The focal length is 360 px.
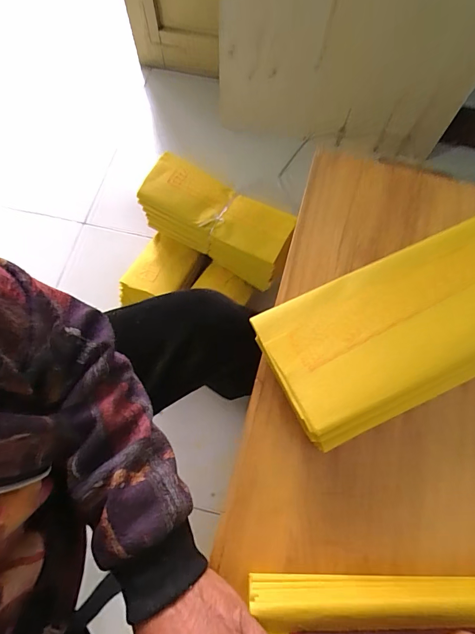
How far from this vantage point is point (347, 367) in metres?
0.324

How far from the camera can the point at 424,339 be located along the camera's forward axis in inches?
13.15

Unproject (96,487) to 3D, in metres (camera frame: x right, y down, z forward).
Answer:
(-0.111, 0.133, 0.286)

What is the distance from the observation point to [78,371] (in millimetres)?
295

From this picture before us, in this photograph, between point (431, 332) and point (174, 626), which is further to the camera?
point (431, 332)

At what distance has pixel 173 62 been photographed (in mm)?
999

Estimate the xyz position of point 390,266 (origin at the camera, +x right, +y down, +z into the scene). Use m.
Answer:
(0.156, -0.052, 0.371)

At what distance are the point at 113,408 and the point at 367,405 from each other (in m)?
0.213

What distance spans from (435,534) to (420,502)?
0.028 meters

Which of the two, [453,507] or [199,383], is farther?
[199,383]

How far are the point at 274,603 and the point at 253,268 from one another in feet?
1.823

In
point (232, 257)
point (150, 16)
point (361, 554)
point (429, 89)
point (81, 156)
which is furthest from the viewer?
point (81, 156)

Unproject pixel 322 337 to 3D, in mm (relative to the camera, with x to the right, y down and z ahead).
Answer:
(79, 19, 338)

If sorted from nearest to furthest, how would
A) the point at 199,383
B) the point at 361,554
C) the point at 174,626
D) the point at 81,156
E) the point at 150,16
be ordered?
1. the point at 174,626
2. the point at 361,554
3. the point at 199,383
4. the point at 150,16
5. the point at 81,156

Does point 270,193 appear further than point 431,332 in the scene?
Yes

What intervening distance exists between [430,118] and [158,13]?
74.3cm

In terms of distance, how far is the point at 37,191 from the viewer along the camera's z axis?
1.650 meters

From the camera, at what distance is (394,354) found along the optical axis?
0.327 metres

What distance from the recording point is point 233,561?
1.070 ft

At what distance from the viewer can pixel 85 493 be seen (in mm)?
285

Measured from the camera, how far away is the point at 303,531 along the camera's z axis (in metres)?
0.337

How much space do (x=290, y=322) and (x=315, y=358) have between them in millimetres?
42

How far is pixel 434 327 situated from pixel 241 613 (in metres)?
0.285
